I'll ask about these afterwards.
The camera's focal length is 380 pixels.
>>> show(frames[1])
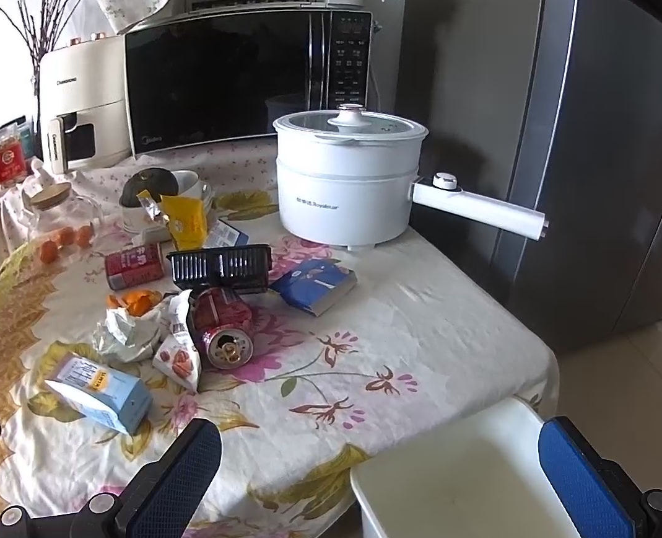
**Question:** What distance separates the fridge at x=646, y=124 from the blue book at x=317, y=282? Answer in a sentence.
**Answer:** The distance from the fridge at x=646, y=124 to the blue book at x=317, y=282 is 608 mm.

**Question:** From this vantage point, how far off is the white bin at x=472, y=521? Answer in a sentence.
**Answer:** The depth of the white bin at x=472, y=521 is 397 mm.

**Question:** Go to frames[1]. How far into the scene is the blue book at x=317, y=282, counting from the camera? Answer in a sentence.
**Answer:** By my estimate, the blue book at x=317, y=282 is 460 mm from the camera.

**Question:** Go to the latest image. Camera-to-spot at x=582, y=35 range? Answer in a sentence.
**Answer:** The camera's distance to the spot at x=582, y=35 comes out to 357 mm.

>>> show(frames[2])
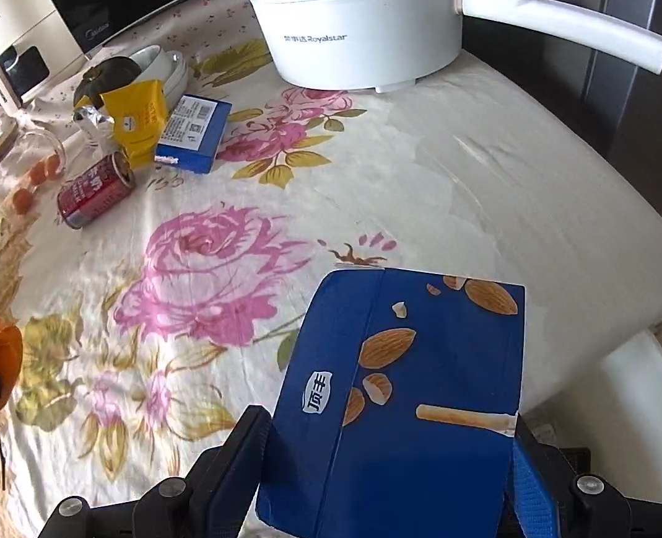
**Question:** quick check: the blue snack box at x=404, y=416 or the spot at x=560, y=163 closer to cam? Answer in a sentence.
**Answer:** Between the blue snack box at x=404, y=416 and the spot at x=560, y=163, the one more in the foreground is the blue snack box at x=404, y=416.

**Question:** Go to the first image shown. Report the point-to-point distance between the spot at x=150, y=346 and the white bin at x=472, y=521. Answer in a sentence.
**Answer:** The direct distance between the spot at x=150, y=346 and the white bin at x=472, y=521 works out to 456 mm.

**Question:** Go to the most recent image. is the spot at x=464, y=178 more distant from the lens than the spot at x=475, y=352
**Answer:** yes

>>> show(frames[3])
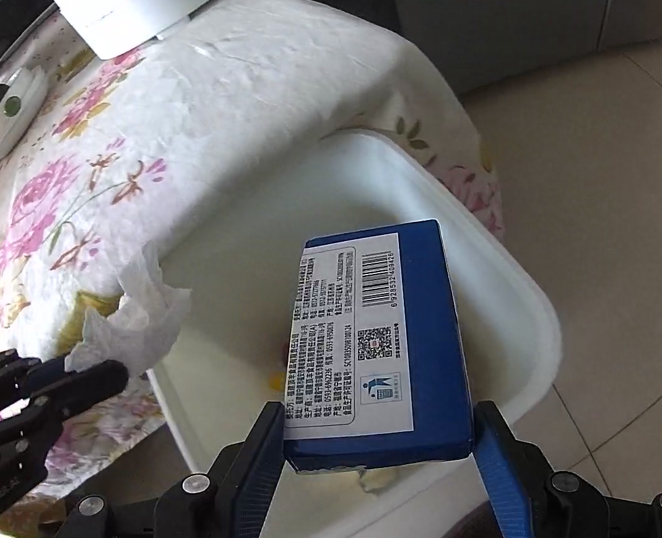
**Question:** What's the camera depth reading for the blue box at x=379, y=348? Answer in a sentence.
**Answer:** The blue box at x=379, y=348 lies at roughly 116 mm from the camera.

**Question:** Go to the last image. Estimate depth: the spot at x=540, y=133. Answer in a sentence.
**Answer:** Looking through the camera, the spot at x=540, y=133 is about 506 mm away.

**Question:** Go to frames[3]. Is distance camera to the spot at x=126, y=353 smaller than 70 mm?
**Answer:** no

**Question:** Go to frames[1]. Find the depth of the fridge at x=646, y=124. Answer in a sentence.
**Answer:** The camera sees the fridge at x=646, y=124 at a depth of 452 mm.

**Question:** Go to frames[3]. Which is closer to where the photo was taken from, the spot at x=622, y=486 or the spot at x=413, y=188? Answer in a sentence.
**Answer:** The nearer to the camera, of the spot at x=622, y=486 and the spot at x=413, y=188, is the spot at x=413, y=188.

